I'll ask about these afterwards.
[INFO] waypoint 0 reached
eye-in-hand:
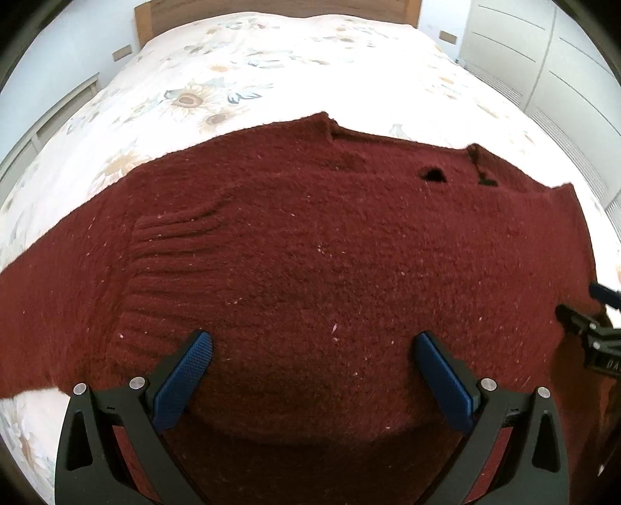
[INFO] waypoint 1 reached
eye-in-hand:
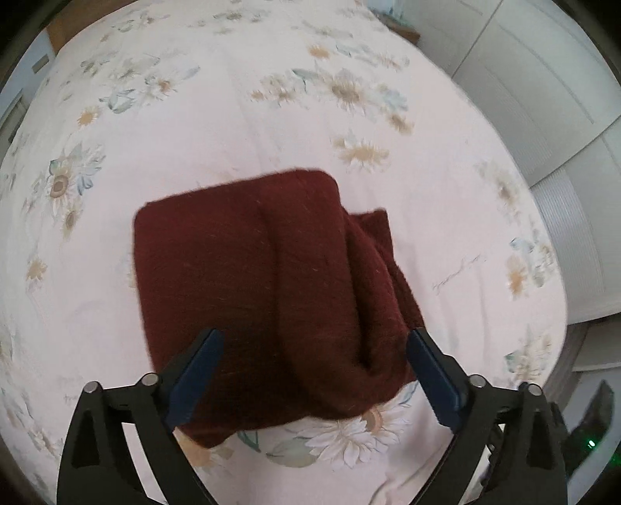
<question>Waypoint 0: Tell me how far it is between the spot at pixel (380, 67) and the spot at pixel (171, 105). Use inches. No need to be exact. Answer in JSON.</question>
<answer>{"value_in": 18}</answer>
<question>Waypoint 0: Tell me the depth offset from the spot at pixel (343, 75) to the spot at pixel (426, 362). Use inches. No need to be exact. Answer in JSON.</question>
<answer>{"value_in": -9}</answer>
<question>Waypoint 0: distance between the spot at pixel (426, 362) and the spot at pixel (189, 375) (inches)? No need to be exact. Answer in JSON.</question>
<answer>{"value_in": 4}</answer>
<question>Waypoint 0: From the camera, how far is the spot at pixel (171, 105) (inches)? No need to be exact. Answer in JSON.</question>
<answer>{"value_in": 10}</answer>
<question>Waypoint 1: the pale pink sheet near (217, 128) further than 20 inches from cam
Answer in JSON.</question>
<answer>{"value": false}</answer>
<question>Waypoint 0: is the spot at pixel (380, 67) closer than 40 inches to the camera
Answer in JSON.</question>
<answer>{"value": true}</answer>
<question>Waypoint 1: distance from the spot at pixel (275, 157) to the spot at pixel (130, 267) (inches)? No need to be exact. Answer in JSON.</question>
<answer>{"value_in": 9}</answer>
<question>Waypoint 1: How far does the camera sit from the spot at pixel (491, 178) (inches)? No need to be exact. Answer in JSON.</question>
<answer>{"value_in": 14}</answer>
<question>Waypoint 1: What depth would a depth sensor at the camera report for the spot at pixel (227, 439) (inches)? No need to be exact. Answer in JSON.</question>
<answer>{"value_in": 8}</answer>
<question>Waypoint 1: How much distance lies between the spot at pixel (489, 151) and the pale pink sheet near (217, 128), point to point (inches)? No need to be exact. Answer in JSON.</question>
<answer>{"value_in": 21}</answer>
